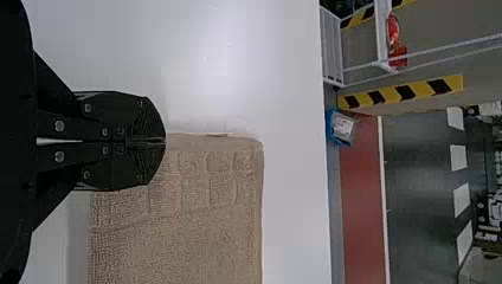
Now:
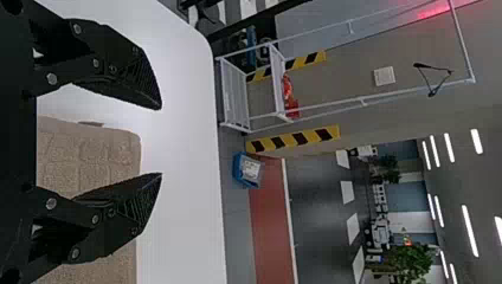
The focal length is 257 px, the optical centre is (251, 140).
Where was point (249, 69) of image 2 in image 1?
[344, 12]
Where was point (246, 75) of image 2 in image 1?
[341, 20]
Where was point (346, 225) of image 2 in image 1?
[452, 195]
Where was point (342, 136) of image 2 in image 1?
[468, 88]
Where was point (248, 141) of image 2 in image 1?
[340, 96]
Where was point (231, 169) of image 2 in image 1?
hidden
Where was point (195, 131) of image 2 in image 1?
[299, 74]
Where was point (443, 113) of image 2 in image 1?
out of view
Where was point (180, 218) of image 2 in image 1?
[283, 172]
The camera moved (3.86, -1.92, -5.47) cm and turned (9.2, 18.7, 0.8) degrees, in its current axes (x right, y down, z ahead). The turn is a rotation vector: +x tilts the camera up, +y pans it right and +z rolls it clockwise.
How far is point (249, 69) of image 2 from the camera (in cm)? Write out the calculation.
In image 1: (344, 12)
Lens distortion: small
Corrected for the turn = (344, 12) rotated by (-9.2, -18.7, -0.8) degrees = (252, 65)
Shift in y = 65 - 69 = -4 px, too small to triangulate
Depth by eye: about 238.7 cm
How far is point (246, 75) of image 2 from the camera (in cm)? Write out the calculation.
In image 1: (341, 20)
Lens distortion: small
Corrected for the turn = (341, 20) rotated by (-9.2, -18.7, -0.8) degrees = (250, 72)
Shift in x = 250 - 246 = 4 px, too small to triangulate
Depth by eye: about 232.0 cm
